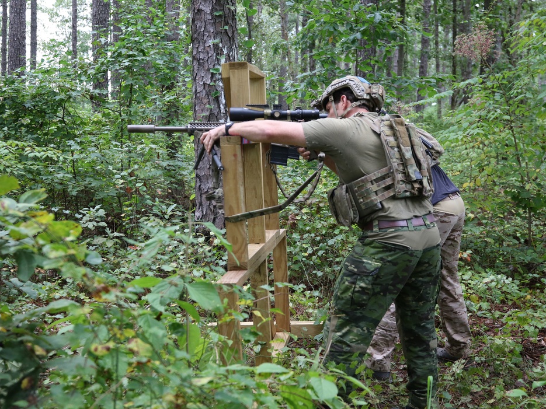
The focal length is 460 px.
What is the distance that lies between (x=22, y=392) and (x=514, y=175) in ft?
20.8

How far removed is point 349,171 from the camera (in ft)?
10.2

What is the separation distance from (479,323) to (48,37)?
4282cm

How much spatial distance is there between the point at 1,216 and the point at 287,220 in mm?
5026

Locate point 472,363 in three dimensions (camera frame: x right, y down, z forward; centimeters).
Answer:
(185, 148, 431)

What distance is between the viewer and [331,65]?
6.71 m

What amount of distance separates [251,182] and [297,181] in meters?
3.79

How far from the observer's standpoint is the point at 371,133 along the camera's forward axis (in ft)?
10.0

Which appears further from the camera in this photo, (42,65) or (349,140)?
(42,65)

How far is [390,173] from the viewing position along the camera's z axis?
3.04 meters

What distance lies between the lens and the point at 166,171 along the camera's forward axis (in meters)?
7.64

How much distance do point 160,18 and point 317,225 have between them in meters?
5.16

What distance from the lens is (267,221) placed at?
4.09m

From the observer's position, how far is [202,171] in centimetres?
540

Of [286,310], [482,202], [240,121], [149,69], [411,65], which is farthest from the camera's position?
[411,65]

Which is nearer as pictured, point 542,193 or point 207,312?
point 207,312

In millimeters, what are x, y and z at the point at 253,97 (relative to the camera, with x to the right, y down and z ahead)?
(-154, -830, 3598)

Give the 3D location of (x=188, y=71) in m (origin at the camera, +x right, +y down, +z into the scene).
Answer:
(-1.52, -2.41, 8.37)

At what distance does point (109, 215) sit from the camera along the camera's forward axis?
7226 mm

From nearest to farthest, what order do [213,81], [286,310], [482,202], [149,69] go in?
[286,310]
[213,81]
[482,202]
[149,69]

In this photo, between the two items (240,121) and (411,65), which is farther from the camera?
(411,65)

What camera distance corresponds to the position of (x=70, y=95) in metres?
7.37

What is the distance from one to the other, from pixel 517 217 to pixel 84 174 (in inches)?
278
